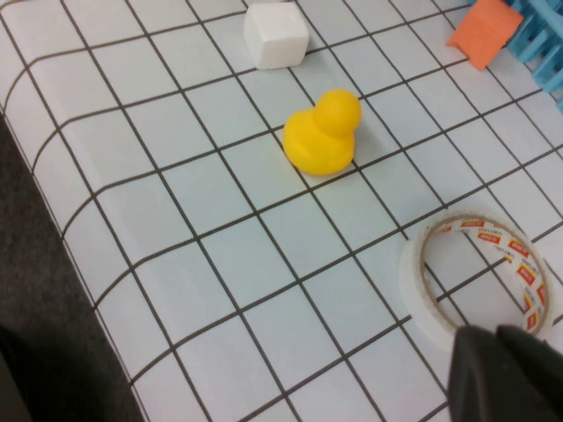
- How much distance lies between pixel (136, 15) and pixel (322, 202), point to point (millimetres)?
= 184
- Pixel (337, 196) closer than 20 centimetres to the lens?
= no
